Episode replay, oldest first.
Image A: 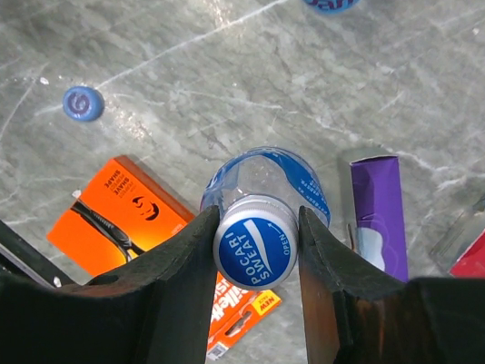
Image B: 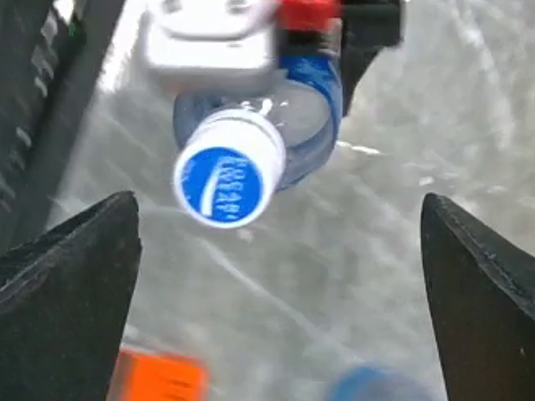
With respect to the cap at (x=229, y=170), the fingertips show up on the right side of the frame.
